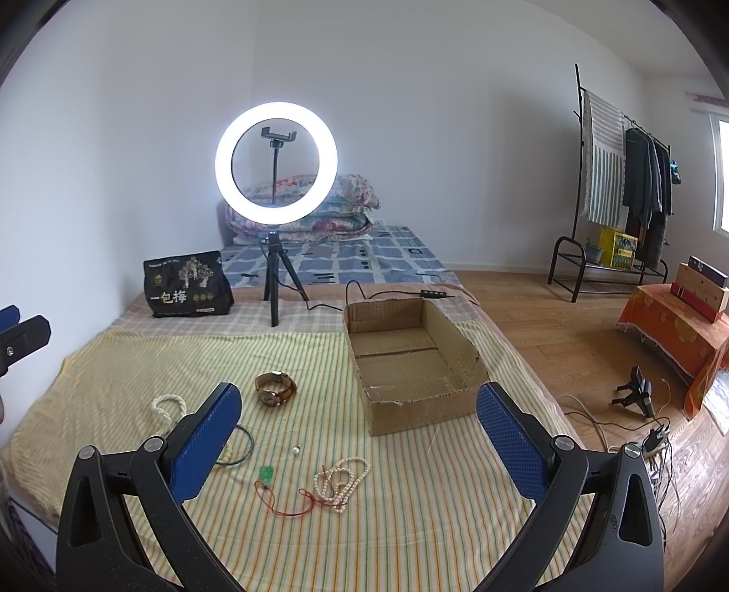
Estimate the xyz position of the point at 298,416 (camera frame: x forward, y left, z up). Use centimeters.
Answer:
(35.1, 8.1, -15.4)

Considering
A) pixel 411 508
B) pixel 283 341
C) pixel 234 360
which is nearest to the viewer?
pixel 411 508

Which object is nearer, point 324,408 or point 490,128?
point 324,408

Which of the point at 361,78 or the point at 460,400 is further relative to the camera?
the point at 361,78

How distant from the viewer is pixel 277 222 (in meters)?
0.553

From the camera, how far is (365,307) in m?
0.529

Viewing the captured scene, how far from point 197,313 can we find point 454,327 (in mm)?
572

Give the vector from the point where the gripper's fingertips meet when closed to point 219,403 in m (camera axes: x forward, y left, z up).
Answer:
(-0.043, 0.051, 0.001)

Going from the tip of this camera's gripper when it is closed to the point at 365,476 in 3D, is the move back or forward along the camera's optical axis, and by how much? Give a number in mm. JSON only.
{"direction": "forward", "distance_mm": 143}

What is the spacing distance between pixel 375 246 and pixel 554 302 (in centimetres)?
117.9

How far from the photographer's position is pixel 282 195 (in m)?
1.188

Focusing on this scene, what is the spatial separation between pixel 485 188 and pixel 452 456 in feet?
6.011

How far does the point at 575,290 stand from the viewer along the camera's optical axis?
55.47 inches

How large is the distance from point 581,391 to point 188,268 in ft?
4.274

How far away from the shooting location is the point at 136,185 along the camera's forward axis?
59.8cm

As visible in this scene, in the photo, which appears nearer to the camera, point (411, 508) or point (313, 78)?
point (411, 508)

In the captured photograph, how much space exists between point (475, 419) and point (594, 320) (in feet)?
4.937

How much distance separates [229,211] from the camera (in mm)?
1191

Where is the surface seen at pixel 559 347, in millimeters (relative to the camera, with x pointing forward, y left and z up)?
(1013, -897, -200)

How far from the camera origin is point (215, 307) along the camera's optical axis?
60.6 cm

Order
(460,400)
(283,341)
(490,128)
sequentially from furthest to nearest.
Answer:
(490,128), (283,341), (460,400)

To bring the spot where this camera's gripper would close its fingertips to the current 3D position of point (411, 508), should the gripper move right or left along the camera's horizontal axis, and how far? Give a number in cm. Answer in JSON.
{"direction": "right", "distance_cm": 5.3}

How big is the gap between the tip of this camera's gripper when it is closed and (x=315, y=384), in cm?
30.2

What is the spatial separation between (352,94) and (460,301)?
1.514 metres

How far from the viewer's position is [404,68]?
1.305 m

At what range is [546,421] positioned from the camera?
314 mm

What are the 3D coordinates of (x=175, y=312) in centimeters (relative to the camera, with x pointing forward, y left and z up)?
(58.9, 45.3, -2.3)
